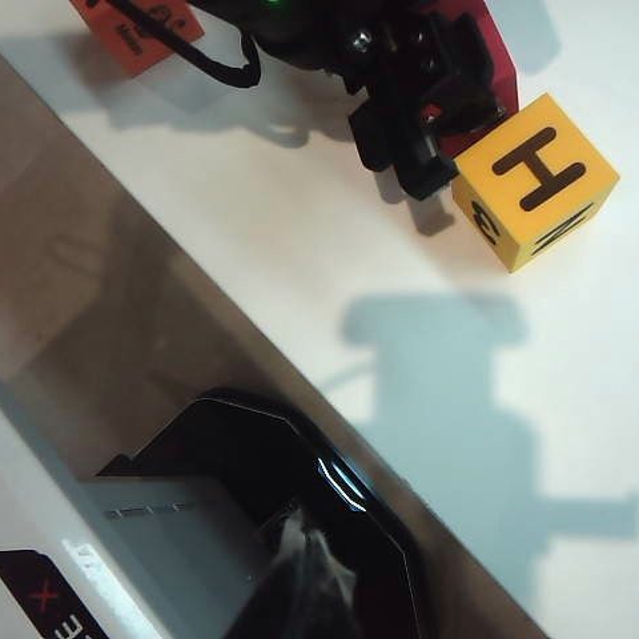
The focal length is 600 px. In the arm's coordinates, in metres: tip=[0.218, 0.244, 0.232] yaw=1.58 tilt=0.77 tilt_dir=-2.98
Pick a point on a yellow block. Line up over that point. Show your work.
Yellow block: pixel (534, 179)
Spot straight below the gripper: (408, 481)
Error right in the image ≈ 0.058 m
Error up in the image ≈ 0.128 m
Image right, in the arm's axes = (cos(yaw), sin(yaw)) = (cos(1.58), sin(1.58)) = (-0.009, 1.000)
Image up, in the arm's axes = (-sin(yaw), cos(yaw)) = (-1.000, -0.009)
Move = error right · image right + error up · image up = 0.058 · (-0.009, 1.000) + 0.128 · (-1.000, -0.009) = (-0.129, 0.057) m
New position = tip + move = (0.218, 0.244) + (-0.129, 0.057) = (0.089, 0.301) m
Length of the move = √((-0.129)² + 0.057²) = 0.141 m
Lined up to begin with (within 0.02 m)? 0.141 ≥ 0.02, so no
